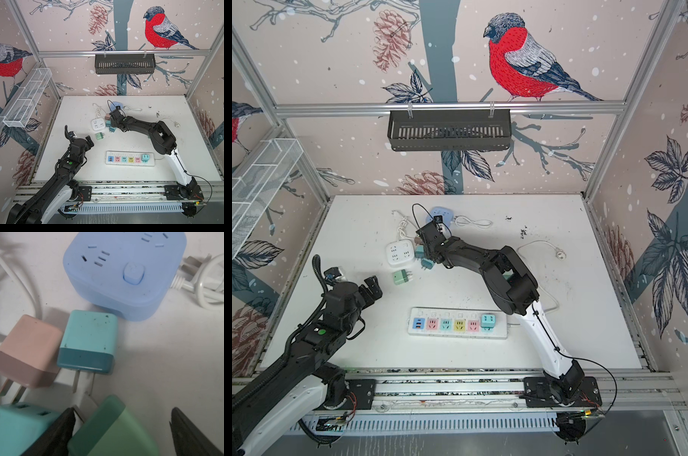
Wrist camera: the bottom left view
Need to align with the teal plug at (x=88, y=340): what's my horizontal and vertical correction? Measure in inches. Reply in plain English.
That's 1.0 inches to the left and 1.8 inches up.
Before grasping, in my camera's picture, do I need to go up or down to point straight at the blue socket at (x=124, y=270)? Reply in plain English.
I'd say up.
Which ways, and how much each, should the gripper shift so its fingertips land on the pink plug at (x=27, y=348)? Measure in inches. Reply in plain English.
You'd move 2.8 inches to the left, 1.6 inches up and 0.9 inches forward.
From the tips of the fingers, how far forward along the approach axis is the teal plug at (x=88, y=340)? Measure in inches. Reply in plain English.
0.9 inches in the pointing direction.
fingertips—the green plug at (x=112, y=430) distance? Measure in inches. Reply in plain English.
Around 0.6 inches, I'd say.
